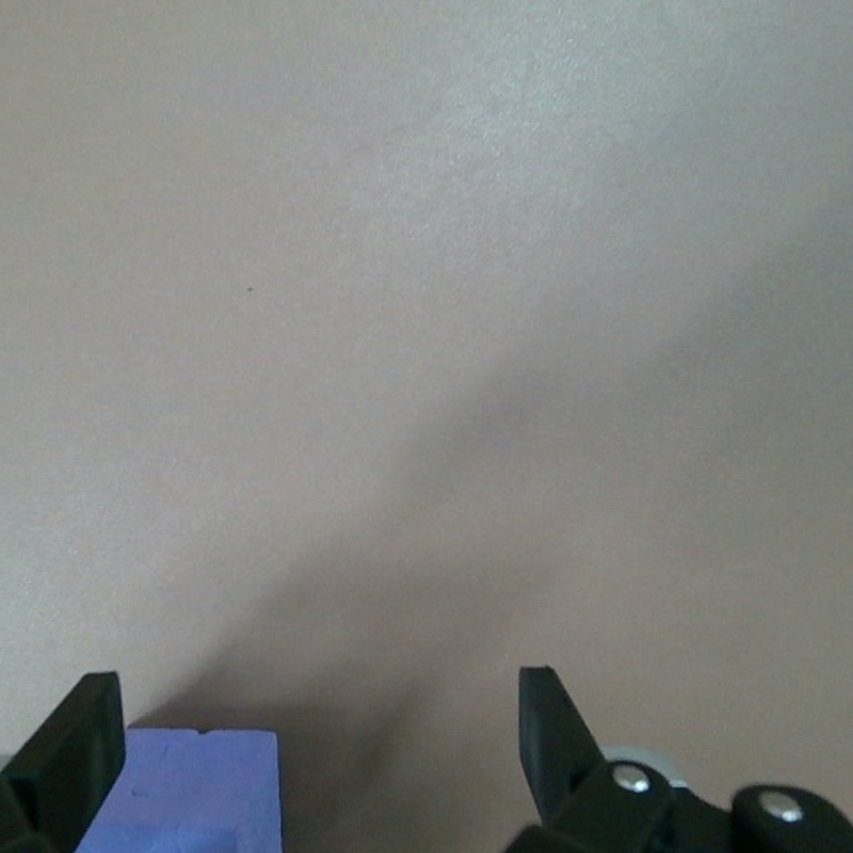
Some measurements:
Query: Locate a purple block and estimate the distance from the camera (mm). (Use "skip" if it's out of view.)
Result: (196, 791), 224 mm
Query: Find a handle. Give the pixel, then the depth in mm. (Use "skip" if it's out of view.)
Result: skip
